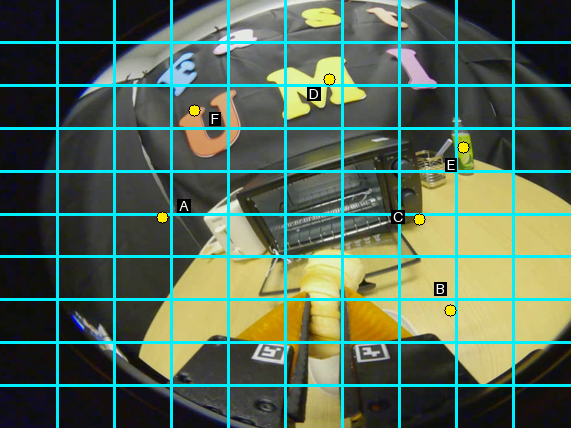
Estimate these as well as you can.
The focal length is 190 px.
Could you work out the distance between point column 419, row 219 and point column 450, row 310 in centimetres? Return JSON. {"answer_cm": 22.4}
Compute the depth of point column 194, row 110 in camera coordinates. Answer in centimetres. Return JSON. {"answer_cm": 74.7}
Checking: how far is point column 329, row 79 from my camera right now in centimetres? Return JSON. {"answer_cm": 59.8}
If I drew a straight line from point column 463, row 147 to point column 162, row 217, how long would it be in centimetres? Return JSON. {"answer_cm": 124.1}
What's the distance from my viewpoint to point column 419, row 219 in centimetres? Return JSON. {"answer_cm": 31.3}
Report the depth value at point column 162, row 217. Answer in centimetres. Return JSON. {"answer_cm": 83.7}
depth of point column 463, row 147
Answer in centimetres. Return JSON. {"answer_cm": 34.5}
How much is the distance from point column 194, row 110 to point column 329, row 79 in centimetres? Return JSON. {"answer_cm": 63.8}
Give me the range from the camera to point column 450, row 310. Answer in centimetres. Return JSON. {"answer_cm": 14.0}
